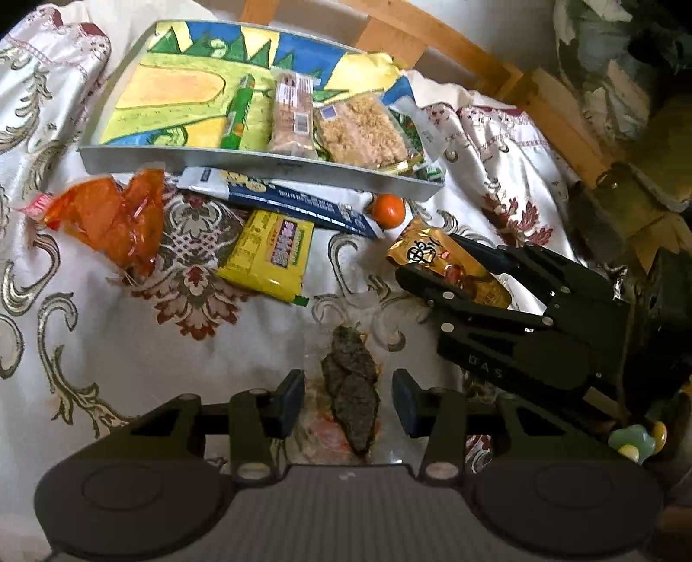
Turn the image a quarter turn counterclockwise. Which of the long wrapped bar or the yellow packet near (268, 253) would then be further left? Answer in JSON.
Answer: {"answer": "the long wrapped bar"}
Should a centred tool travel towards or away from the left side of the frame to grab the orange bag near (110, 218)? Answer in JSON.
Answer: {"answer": "towards"}
